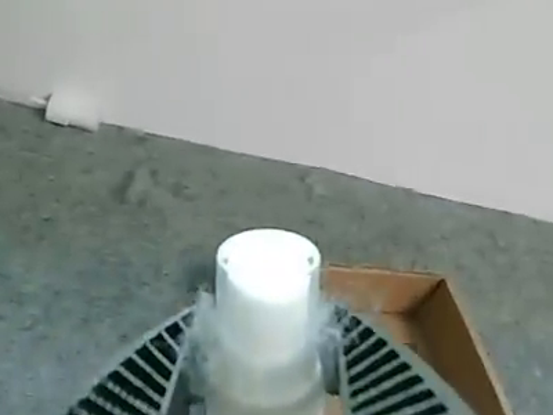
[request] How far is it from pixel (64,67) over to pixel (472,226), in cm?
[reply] 36.1 centimeters
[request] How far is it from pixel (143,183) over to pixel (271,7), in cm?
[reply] 15.9 centimeters
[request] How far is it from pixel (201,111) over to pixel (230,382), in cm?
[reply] 40.6 centimeters
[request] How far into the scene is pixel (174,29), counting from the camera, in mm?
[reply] 462 millimeters
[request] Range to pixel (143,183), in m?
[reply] 0.471 meters
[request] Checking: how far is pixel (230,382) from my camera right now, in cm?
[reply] 11.9 centimeters
